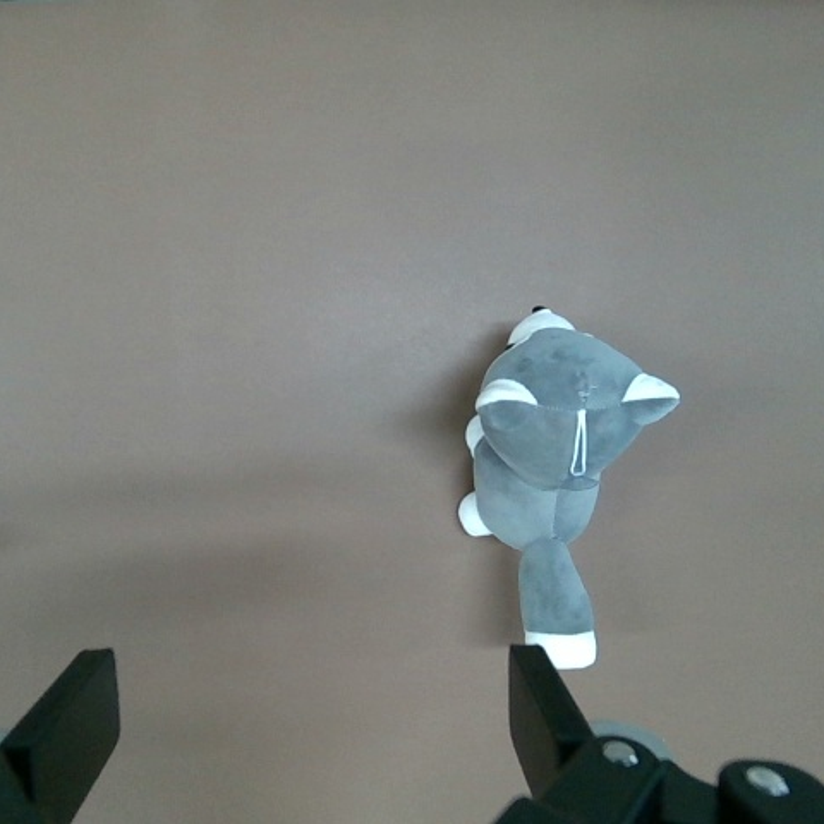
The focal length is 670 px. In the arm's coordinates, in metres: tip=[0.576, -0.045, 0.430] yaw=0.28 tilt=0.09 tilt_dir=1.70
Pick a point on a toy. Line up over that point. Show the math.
Toy: pixel (562, 404)
Where the gripper would land: (335, 467)
Error right in the image ≈ 0.156 m
Error up in the image ≈ 0.056 m
Image right, in the arm's axes = (cos(yaw), sin(yaw)) = (cos(0.28), sin(0.28)) = (0.961, 0.276)
Image up, in the arm's axes = (-sin(yaw), cos(yaw)) = (-0.276, 0.961)
Move = error right × image right + error up × image up = 0.156 × (0.961, 0.276) + 0.056 × (-0.276, 0.961) = (0.134, 0.097) m
Goal = tip + move = (0.576, -0.045) + (0.134, 0.097) = (0.710, 0.052) m
Length of the move = √(0.134² + 0.097²) = 0.165 m
Lined up to begin with (within 0.02 m)? 0.165 ≥ 0.02, so no
